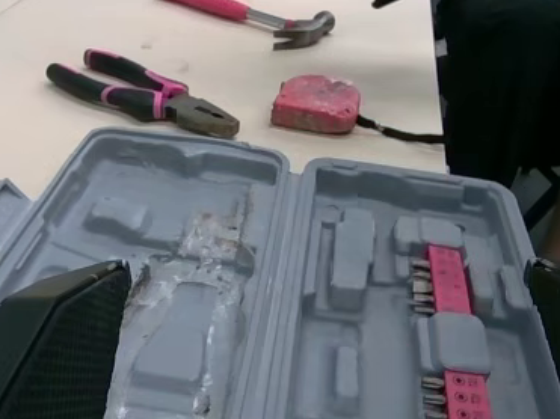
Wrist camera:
(1) Identify whichever of point 381,213 and point 396,71 lies farther from the camera.
Solution: Point 396,71
(2) Identify whichever of point 258,354 and point 24,92 lies farther from the camera.
Solution: Point 24,92
(3) Identify whichever of point 353,406 and point 12,36 lies farther from the camera.
Solution: Point 12,36
(4) Is the gap between the camera and point 471,410 smaller than 10 cm? True or false?
Solution: False
